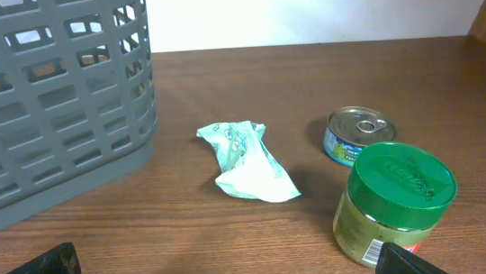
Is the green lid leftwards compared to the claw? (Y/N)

N.

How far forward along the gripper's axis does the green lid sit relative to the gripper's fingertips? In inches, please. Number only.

4.1

